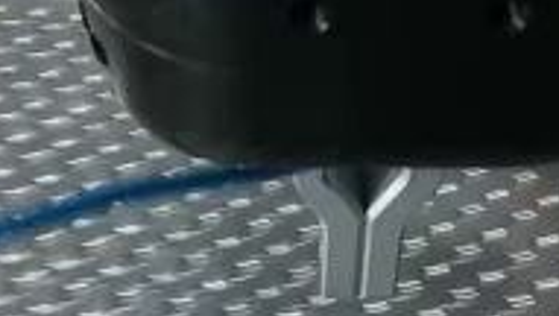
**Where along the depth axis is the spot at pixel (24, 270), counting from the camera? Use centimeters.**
Close to 33.2 centimeters.

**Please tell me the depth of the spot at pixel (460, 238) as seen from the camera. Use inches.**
Somewhere near 13.2 inches.

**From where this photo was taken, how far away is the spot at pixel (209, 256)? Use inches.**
Looks like 13.2 inches.

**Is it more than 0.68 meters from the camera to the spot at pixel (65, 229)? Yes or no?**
No

